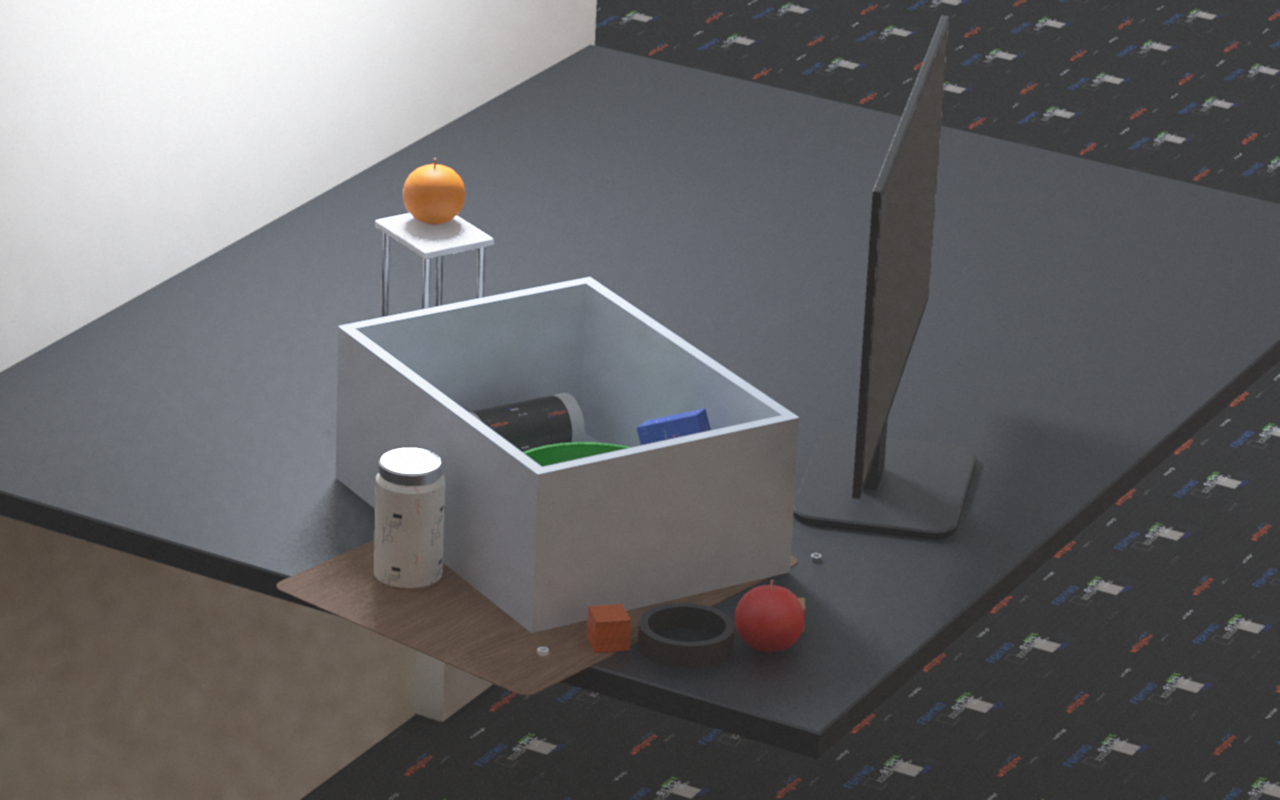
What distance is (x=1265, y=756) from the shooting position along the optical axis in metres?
6.256

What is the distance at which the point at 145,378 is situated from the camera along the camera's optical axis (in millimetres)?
5219

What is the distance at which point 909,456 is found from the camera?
5.095m

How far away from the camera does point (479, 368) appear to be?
5039mm

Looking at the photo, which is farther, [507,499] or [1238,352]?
[1238,352]

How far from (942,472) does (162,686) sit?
1.102m

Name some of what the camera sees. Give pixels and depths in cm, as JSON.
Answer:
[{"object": "monitor", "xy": [895, 306], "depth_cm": 488.6}, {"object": "cube", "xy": [608, 628], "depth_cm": 465.7}]

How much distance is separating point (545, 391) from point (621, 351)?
11.0cm

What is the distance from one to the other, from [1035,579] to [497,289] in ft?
4.786

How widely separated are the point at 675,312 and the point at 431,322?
531 millimetres

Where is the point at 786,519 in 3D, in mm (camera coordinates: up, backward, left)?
(-119, -4820, -146)

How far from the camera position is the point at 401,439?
15.954 feet

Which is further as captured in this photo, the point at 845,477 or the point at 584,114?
the point at 584,114

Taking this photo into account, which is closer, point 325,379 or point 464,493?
point 464,493

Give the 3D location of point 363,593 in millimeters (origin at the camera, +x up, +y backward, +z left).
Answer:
(-190, -4762, 272)

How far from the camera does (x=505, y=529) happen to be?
4.707 m

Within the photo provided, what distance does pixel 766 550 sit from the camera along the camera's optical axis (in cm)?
482.1

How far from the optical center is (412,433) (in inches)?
190.53
